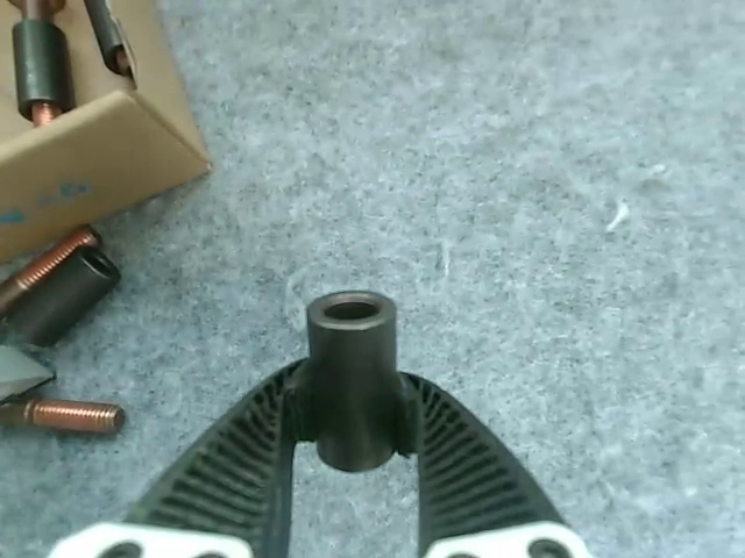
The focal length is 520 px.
<question>I want to know how far the upright sleeve is from the camera. A rough figure will do.</question>
<answer>10 centimeters, roughly.</answer>
<question>To grasp the upright sleeve, what opening width is needed? A rough figure will do.</question>
<answer>I'd estimate 2 centimeters.</answer>
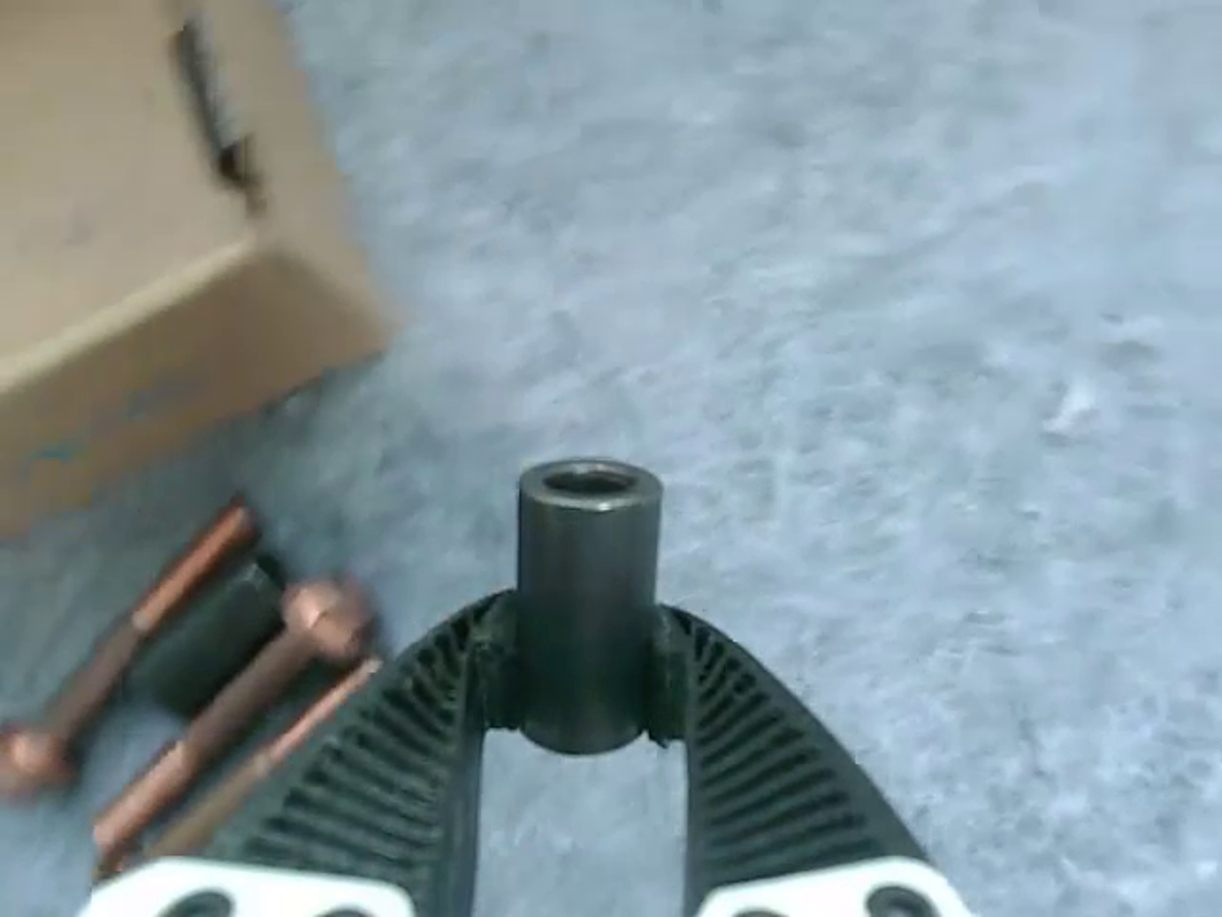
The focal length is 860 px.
<question>I want to know how far the black sleeve is from the camera. A rough figure will do.</question>
<answer>11 centimeters, roughly.</answer>
<question>To grasp the black sleeve, what opening width is needed? A rough figure will do.</question>
<answer>I'd estimate 2 centimeters.</answer>
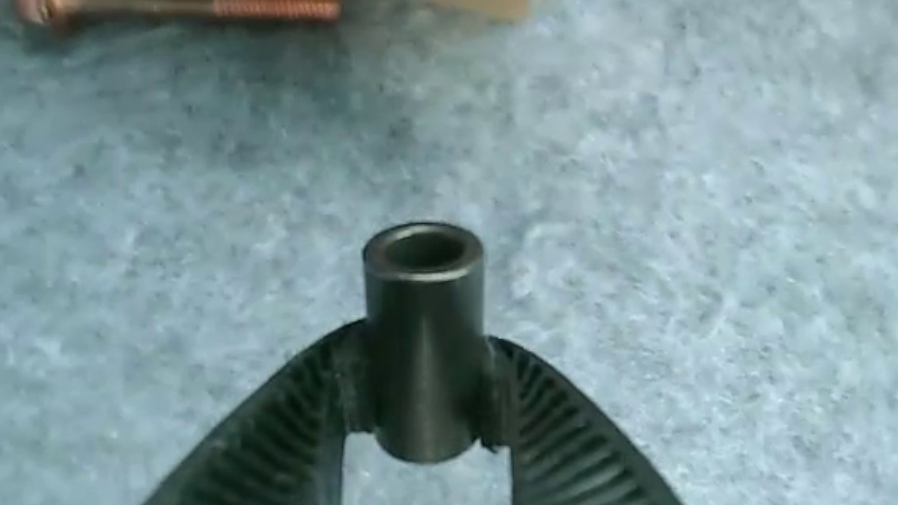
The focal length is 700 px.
<question>I want to know how far the black sleeve is from the camera. A rough figure will do.</question>
<answer>11 centimeters, roughly.</answer>
